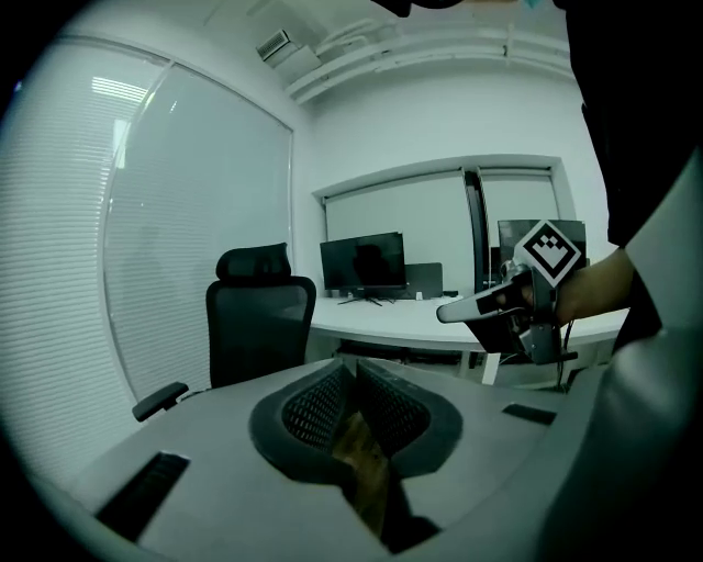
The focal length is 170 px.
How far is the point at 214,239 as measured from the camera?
0.80 m

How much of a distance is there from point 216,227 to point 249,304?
58.6 centimetres

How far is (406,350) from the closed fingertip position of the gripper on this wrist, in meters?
1.93

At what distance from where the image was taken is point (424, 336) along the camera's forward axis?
1.970ft

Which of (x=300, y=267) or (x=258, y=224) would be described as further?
(x=300, y=267)

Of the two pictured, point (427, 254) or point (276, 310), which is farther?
point (427, 254)

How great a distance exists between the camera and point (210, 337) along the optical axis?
0.62 metres

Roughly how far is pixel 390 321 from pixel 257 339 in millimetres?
611

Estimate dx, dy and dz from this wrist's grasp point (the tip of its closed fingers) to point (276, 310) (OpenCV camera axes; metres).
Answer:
(-0.315, 0.069, 0.526)

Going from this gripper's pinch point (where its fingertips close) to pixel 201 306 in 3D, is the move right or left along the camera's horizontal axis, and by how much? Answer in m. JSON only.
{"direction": "left", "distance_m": 0.832}

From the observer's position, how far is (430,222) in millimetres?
1324

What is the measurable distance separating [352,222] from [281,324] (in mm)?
1315

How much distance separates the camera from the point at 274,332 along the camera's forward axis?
61.4 centimetres

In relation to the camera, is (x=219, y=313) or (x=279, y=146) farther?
(x=279, y=146)

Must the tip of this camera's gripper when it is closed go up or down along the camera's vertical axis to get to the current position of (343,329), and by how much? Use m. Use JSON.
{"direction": "down", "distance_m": 0.184}

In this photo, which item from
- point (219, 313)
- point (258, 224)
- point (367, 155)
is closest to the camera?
point (219, 313)

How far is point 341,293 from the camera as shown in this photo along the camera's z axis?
148.4cm

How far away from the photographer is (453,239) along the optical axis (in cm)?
125.4

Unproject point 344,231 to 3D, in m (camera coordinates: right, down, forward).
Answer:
(-0.078, -0.515, 1.692)

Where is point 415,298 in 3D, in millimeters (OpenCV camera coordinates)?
(489, 138, 1219)

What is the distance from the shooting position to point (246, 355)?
0.59 metres

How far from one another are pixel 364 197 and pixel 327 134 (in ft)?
2.98

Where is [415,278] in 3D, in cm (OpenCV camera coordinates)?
(48.2, -1.4, 120.3)

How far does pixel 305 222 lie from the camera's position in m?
1.54

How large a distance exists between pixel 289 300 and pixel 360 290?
0.78 meters

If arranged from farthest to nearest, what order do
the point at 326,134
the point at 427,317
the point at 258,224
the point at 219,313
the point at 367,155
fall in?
the point at 326,134 > the point at 367,155 > the point at 258,224 > the point at 427,317 > the point at 219,313

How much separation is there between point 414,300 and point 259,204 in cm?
138.3
